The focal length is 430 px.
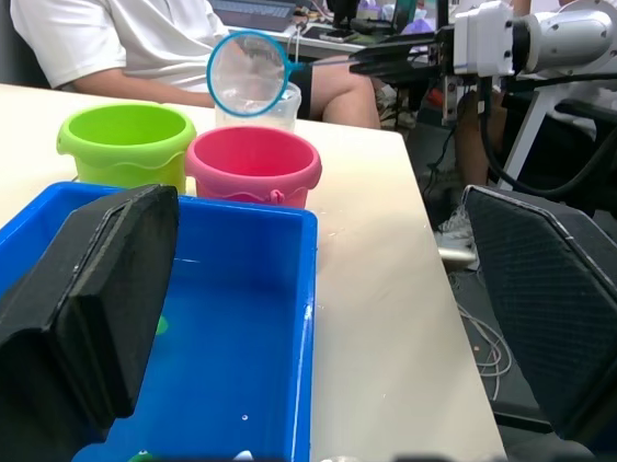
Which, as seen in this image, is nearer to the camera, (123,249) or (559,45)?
(123,249)

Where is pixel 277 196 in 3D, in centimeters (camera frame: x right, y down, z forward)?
(-2.4, -2.6, 31.9)

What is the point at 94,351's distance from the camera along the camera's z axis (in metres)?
0.060

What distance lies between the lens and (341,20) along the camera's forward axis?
1.281m

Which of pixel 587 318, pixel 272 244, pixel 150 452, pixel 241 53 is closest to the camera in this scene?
pixel 587 318

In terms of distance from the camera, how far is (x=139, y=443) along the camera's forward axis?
0.217m

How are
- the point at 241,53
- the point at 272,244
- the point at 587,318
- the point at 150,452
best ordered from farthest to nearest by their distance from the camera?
the point at 241,53 > the point at 272,244 > the point at 150,452 > the point at 587,318

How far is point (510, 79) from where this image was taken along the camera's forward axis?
1.227ft

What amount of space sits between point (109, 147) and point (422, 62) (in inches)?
10.64

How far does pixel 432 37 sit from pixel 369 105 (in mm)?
557

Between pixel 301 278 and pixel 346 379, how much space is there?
0.085 m

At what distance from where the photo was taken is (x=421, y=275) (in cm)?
39.4

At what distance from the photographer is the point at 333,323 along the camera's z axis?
32.4 centimetres

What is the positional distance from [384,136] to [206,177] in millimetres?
367

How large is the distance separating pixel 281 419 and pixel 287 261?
11.0 cm

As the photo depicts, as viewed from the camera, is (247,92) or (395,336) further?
(247,92)

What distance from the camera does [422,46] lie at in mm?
364

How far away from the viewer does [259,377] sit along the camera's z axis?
262 millimetres

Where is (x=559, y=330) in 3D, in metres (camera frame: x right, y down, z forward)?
(0.040, 0.016, 0.070)

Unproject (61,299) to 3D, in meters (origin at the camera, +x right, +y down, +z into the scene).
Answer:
(-0.033, 0.009, 0.055)

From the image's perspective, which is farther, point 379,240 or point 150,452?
point 379,240

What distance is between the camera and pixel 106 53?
30.96 inches

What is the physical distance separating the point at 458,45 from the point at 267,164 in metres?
0.192
